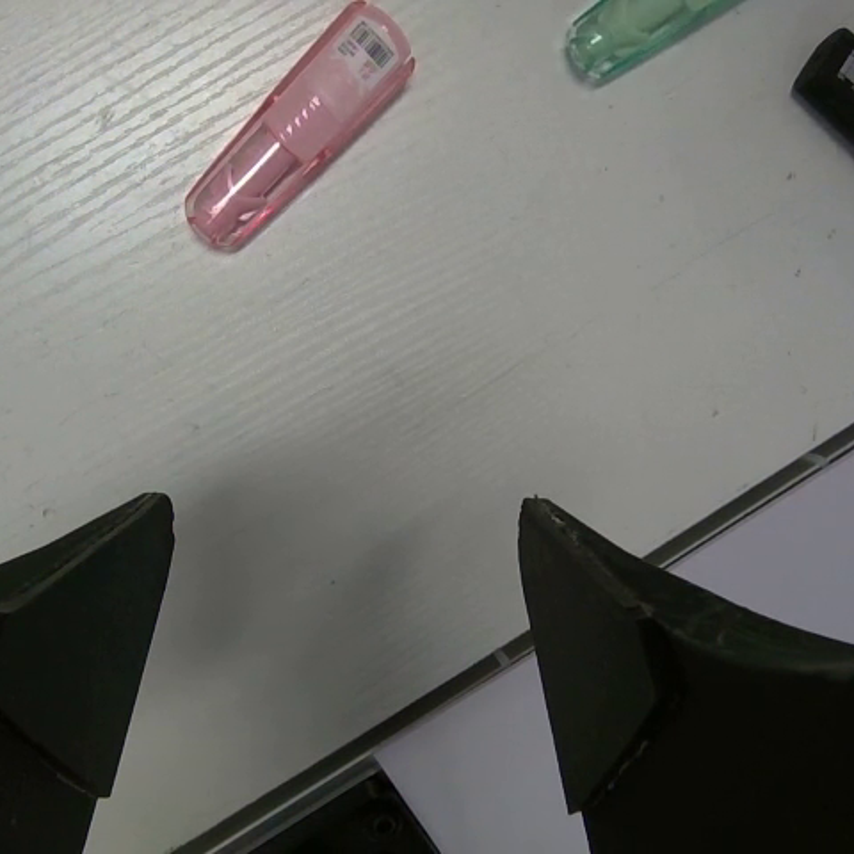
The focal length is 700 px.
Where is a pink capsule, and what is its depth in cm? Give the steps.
Position in the image: (294, 128)
Opposite edges: (264, 100), (331, 161)
Size in pixels = √((331 - 264)² + (161 - 100)²) = 91 px
True size ≈ 2.6 cm
Distance from the camera = focal length × true size / size in pixels = 700 × 2.6 / 91 = 20.0 cm
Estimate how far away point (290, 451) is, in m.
0.24
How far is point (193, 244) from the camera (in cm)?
21.8
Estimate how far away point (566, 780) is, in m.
0.11
